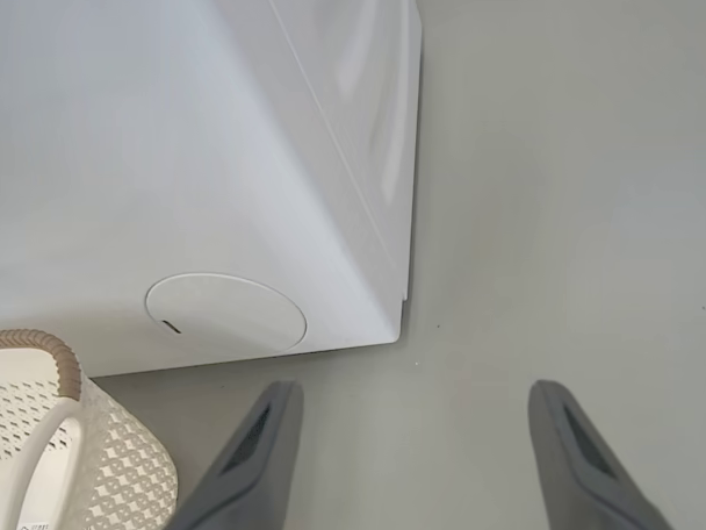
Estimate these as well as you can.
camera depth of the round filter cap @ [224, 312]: 38.4 cm
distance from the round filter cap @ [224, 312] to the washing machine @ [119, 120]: 15.9 cm
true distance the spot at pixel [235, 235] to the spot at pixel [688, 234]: 30.3 cm
